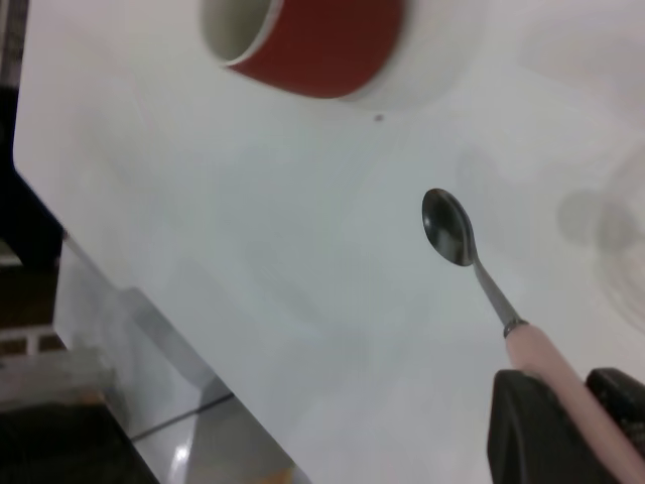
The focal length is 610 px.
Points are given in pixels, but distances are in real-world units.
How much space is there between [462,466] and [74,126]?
1.988 ft

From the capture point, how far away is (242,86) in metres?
0.47

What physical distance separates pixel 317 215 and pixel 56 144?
50.4cm

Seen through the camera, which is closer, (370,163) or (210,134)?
(370,163)

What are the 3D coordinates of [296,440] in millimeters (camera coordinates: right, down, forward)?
(-14, 136, 434)

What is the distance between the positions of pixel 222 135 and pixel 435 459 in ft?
0.97

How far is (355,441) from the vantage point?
1.279 feet

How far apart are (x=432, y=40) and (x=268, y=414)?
11.19 inches

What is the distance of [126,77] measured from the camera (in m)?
0.63

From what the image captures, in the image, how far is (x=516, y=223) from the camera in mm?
303

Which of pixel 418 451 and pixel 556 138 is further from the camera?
pixel 418 451

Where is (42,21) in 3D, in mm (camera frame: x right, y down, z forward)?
(-358, -295, 807)

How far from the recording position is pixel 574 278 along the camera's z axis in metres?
0.28

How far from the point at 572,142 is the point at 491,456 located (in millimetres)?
195

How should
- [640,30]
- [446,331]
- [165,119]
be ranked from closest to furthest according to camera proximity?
1. [640,30]
2. [446,331]
3. [165,119]

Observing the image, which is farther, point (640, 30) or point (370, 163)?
point (370, 163)

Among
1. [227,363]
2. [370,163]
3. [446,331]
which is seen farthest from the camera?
[227,363]

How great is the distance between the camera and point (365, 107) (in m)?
0.38

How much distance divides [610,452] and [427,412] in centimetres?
23.8

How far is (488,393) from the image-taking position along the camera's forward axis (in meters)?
0.32

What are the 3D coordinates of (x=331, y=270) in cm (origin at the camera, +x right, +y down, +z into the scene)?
(0.9, 1.5, 40.4)

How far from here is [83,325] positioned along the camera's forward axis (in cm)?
147.4

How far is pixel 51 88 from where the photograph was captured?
78.6 cm
